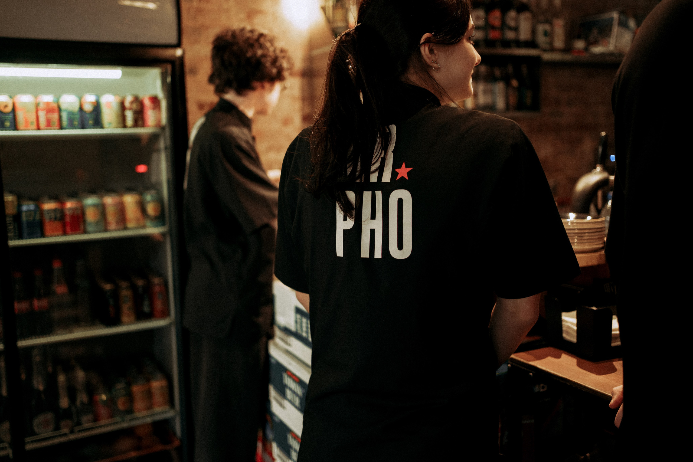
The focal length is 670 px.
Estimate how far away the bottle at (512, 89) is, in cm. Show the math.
Endpoints: (512, 64), (511, 110)
Real size ~ 26.7 cm
Size in pixels = sqrt((512 - 511)**2 + (110 - 64)**2) = 46 px
Distance = focal length * real size / size in pixels = 670 * 26.7 / 46 = 388.9 cm
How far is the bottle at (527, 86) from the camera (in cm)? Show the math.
Endpoints: (526, 64), (526, 109)
Real size ~ 26.6 cm
Size in pixels = 109 - 64 = 45 px
Distance = focal length * real size / size in pixels = 670 * 26.6 / 45 = 396.0 cm
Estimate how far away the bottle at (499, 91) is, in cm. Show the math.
Endpoints: (498, 67), (499, 111)
Real size ~ 25.4 cm
Size in pixels = sqrt((499 - 498)**2 + (111 - 67)**2) = 44 px
Distance = focal length * real size / size in pixels = 670 * 25.4 / 44 = 386.8 cm
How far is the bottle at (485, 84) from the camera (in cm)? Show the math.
Endpoints: (483, 63), (484, 110)
Real size ~ 26.4 cm
Size in pixels = sqrt((484 - 483)**2 + (110 - 63)**2) = 47 px
Distance = focal length * real size / size in pixels = 670 * 26.4 / 47 = 376.3 cm
